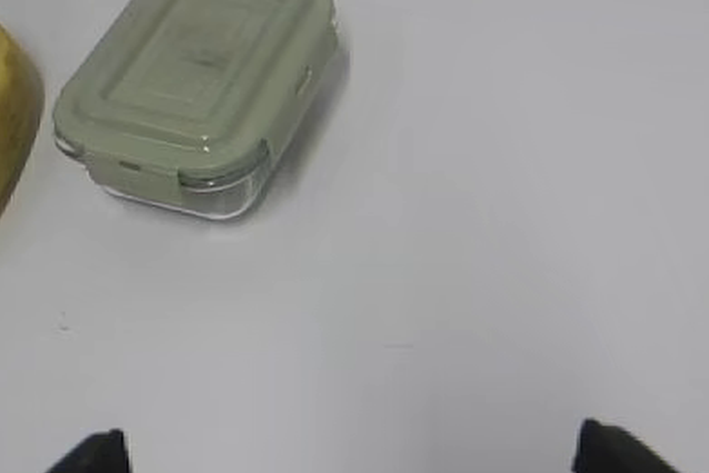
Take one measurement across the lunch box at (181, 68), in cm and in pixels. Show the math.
Physical size ≈ 10.5 cm
Edges: (107, 29), (297, 131)
Size in pixels = sqrt((297 - 107)^2 + (131 - 29)^2) = 216 px
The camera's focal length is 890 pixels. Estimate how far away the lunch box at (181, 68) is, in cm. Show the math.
Depth = focal length * physical size / size in pixels = 890 * 10.5 / 216 = 43.3 cm
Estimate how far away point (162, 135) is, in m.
0.386
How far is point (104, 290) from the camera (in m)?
0.415
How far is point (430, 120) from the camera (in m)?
0.466
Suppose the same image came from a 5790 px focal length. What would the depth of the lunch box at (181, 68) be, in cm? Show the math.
Depth = focal length * physical size / size in pixels = 5790 * 10.5 / 216 = 281.5 cm
